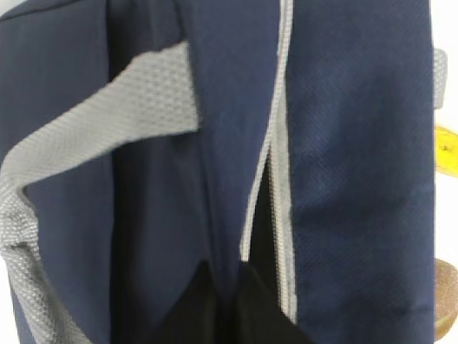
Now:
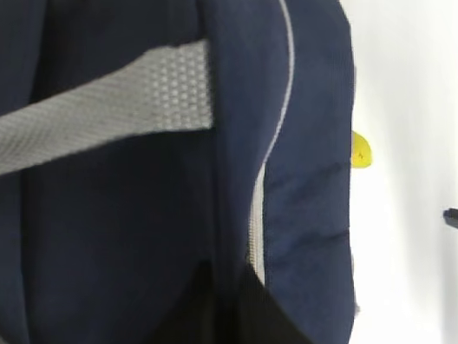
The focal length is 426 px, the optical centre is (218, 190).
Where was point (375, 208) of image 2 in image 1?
out of view
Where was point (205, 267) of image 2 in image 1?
on the gripper
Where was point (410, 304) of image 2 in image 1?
out of view
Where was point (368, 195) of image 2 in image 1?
out of view
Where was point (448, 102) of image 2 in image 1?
out of view
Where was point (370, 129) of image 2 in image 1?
out of view
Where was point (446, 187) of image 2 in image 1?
out of view
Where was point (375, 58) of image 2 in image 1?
out of view
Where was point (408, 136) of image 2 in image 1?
out of view
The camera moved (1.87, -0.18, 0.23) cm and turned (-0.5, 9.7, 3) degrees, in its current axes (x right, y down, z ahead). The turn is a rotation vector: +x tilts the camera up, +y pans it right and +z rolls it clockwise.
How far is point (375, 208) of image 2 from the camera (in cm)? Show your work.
Same point in image 1: out of view, so can't triangulate
Depth ≈ 46.9 cm
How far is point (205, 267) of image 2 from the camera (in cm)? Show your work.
Same point in image 1: it moves with the camera, so can't triangulate
Depth ≈ 11.2 cm
